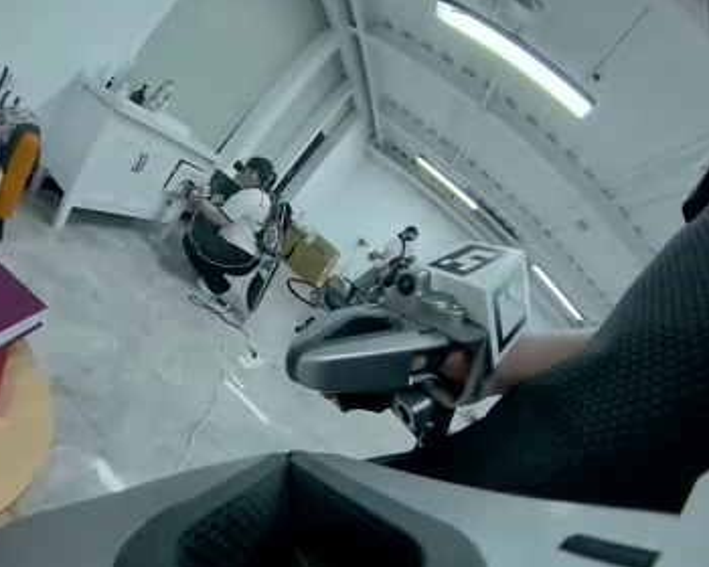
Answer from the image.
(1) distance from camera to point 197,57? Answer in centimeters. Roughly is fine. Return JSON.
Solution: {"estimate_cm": 187}
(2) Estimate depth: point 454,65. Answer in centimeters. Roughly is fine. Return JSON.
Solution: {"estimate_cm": 268}
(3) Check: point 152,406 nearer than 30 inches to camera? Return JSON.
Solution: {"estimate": false}
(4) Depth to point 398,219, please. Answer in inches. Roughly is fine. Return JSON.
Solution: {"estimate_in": 207}
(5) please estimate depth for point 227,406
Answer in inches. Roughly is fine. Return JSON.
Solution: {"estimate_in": 51}
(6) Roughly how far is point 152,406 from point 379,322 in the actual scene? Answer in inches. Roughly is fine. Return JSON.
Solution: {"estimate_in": 45}
